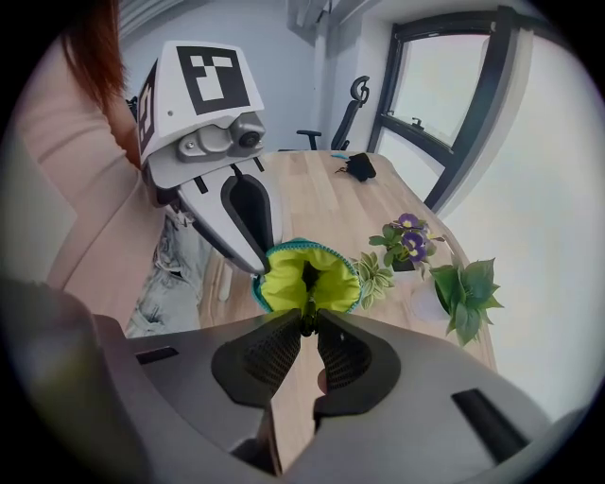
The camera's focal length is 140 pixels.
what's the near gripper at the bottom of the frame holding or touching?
Its black fingers seem to be gripping the near edge of an open pouch with a yellow-green inside.
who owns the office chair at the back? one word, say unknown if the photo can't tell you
Unknown
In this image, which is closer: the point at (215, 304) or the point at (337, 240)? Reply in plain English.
The point at (215, 304) is nearer.
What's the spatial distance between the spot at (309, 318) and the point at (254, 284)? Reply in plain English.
Straight line: 2.9 inches.
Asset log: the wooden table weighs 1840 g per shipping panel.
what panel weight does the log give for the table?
The log gives 1840 g per shipping panel.
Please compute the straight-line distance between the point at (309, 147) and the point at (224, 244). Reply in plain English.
I get 83.2 inches.
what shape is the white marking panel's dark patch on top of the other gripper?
It's a black square with a blocky white pattern inside.
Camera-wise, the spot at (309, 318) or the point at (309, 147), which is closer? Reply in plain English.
The spot at (309, 318) is the nearer one.
